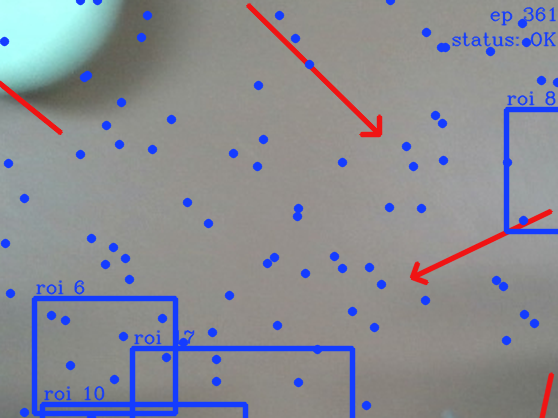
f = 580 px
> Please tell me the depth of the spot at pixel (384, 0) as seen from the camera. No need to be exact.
38 centimetres
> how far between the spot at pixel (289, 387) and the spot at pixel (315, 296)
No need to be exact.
6 centimetres
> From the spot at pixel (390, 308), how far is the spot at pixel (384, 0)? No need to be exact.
20 centimetres
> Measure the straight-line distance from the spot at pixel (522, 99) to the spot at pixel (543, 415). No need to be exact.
22 centimetres
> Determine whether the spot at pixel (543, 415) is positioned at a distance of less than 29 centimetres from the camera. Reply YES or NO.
NO
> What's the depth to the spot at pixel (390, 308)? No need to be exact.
37 centimetres
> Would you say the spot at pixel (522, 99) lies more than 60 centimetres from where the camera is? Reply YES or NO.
NO
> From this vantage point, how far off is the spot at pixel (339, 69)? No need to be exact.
38 centimetres
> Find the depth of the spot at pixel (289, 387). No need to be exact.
37 centimetres
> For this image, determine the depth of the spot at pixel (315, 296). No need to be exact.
37 centimetres
